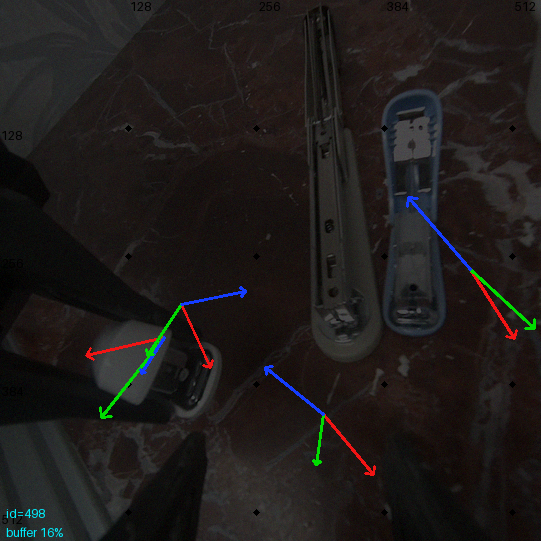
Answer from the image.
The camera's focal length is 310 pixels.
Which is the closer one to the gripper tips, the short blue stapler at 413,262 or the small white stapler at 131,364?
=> small white stapler
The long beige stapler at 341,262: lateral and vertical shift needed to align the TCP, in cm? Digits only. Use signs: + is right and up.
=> 2.7, 2.4
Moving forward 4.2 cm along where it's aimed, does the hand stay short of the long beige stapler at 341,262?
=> Yes
